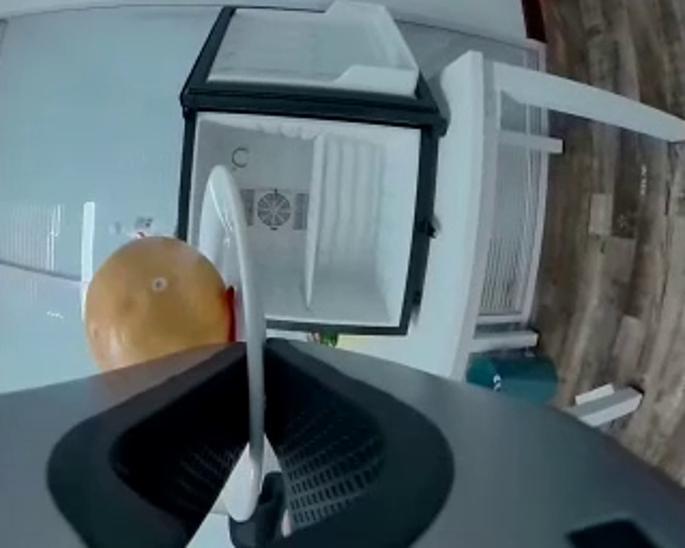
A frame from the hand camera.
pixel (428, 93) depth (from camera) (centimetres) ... 52.7
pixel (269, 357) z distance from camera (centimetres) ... 10.7
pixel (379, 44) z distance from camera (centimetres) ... 56.7
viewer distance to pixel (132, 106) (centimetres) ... 83.4
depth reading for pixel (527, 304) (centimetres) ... 133.6
